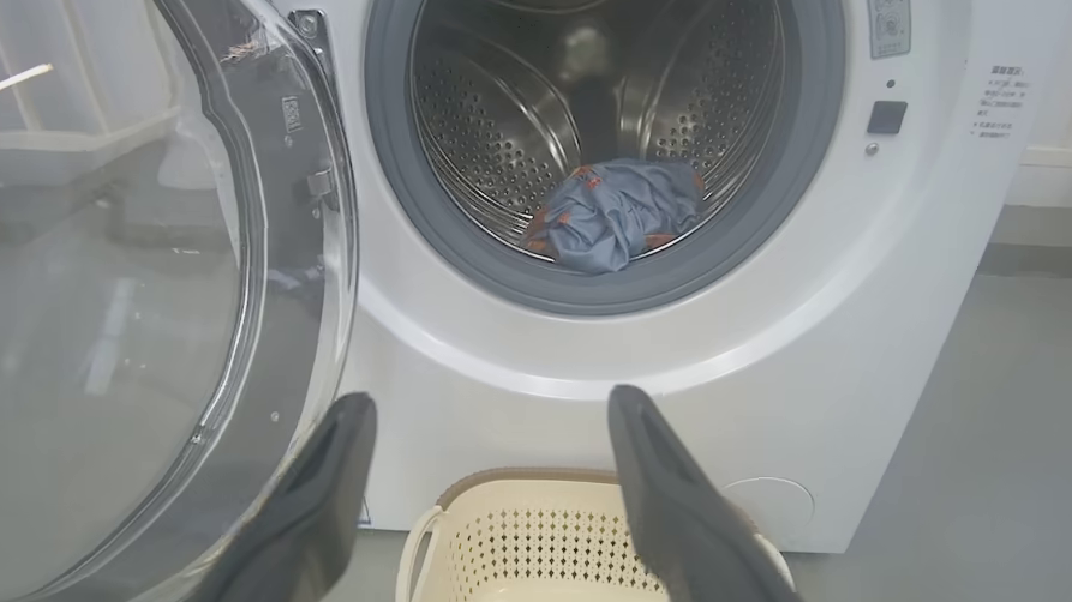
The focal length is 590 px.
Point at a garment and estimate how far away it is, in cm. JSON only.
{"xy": [623, 204], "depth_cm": 54.5}
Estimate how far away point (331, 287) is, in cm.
31.3
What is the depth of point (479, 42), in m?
0.687
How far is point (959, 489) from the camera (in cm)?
69.8
